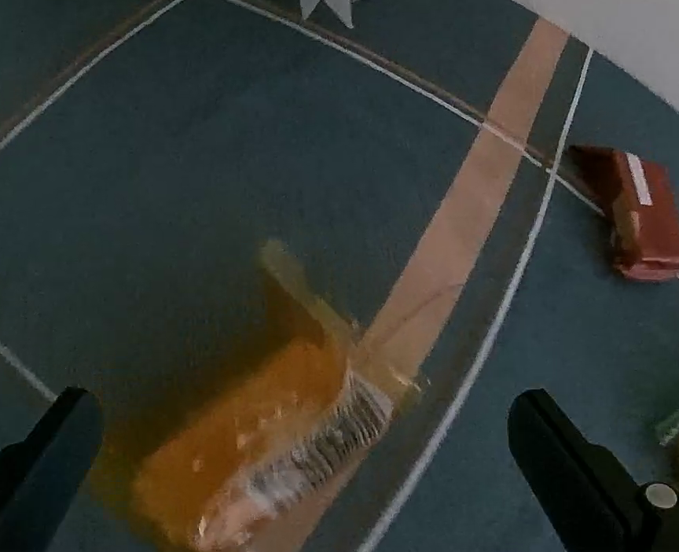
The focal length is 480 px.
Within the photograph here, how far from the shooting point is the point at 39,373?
0.151 metres

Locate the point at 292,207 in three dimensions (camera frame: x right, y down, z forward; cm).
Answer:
(-1.9, -2.8, 19.8)

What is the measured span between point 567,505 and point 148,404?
5.34 inches

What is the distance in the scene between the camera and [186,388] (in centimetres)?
16.1

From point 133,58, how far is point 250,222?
0.390 ft

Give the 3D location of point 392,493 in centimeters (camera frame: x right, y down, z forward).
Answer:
(2.0, 7.8, 15.9)

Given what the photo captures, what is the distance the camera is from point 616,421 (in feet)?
0.606

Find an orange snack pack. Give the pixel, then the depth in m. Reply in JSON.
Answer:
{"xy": [256, 461], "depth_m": 0.113}

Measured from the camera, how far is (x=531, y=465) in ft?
0.303

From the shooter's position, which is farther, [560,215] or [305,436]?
[560,215]

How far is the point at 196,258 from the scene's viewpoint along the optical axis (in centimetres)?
18.1

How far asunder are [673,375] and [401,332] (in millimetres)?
151

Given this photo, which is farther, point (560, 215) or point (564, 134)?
point (564, 134)

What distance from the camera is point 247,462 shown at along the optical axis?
4.43 inches

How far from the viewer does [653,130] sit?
0.272 meters

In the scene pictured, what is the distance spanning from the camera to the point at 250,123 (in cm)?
21.1

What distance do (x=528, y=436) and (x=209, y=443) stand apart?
77mm

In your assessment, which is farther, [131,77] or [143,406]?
[131,77]
